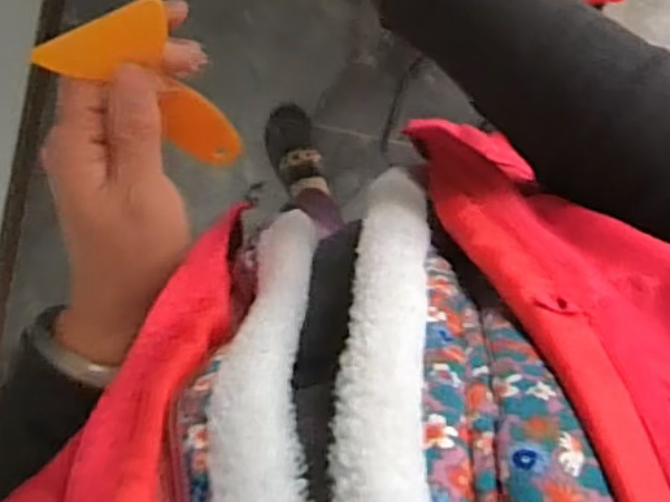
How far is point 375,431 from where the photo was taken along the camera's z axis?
0.205m

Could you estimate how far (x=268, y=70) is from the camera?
5.543 ft

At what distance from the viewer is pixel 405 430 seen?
20.9cm

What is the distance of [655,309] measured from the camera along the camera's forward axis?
250mm

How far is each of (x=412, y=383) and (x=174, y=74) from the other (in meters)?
0.197

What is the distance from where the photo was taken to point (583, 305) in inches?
9.69

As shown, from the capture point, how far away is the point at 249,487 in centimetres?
21.2

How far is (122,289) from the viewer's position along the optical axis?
35.4 cm

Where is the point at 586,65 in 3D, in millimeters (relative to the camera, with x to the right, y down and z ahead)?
(104, -77, 302)

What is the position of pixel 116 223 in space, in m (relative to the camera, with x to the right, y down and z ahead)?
(-0.096, -0.014, 0.347)

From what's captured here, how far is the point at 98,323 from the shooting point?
365 mm

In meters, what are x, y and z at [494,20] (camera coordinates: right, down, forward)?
(0.068, -0.099, 0.313)

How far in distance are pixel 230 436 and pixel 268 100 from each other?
1.549m

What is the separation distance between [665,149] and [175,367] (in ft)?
0.663

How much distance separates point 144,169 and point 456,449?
0.666ft

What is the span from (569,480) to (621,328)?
6.8cm

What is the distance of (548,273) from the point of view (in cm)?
26.5
